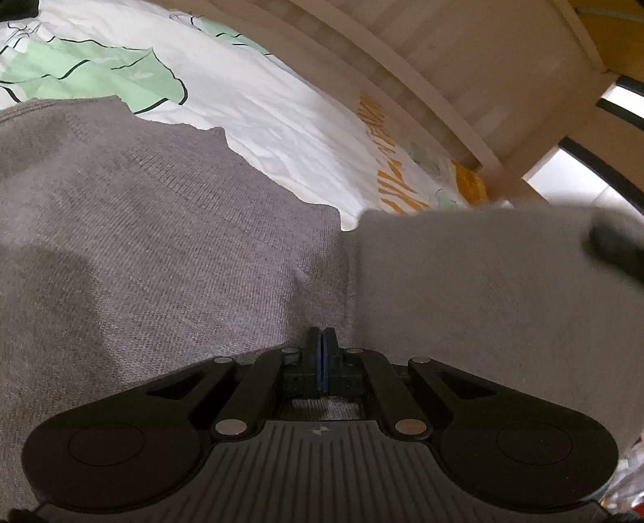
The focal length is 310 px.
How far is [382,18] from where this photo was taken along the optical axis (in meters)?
0.728

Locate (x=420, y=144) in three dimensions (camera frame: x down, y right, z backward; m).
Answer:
(-0.374, 0.314, -0.882)

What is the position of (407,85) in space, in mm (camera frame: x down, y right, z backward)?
(-575, 278, -845)

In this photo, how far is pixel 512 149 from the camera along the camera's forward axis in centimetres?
97.8

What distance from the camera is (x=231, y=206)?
0.493 feet

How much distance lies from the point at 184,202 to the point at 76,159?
2.43 inches

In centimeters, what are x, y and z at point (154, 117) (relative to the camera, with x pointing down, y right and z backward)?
(-11.2, -12.9, -19.0)

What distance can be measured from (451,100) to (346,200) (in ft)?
2.908

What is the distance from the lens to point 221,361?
91 millimetres

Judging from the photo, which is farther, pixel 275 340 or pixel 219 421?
pixel 275 340

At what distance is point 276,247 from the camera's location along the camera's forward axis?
0.506ft

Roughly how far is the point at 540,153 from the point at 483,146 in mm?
232

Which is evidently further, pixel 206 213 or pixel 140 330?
pixel 206 213

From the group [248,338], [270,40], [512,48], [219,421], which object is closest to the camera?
[219,421]

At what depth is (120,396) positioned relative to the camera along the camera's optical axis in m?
0.061

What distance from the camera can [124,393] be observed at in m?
0.063

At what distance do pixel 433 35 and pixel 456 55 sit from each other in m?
0.105

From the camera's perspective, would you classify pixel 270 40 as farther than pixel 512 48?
No

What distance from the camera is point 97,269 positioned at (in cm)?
8.6

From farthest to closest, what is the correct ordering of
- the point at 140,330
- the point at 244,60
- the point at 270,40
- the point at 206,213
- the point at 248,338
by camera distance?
the point at 270,40 → the point at 244,60 → the point at 206,213 → the point at 248,338 → the point at 140,330

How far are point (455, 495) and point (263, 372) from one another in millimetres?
64

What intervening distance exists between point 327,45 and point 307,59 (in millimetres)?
188

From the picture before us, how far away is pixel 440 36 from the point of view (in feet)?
2.463
